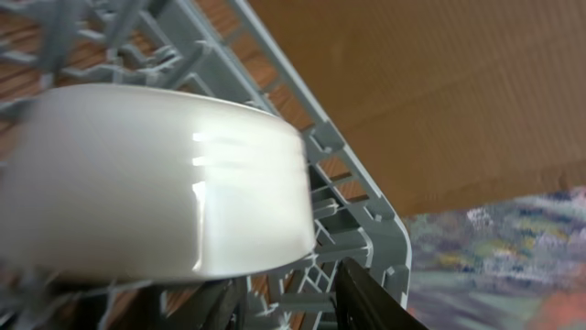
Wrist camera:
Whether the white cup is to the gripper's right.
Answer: No.
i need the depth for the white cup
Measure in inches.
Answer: 2.9 in.
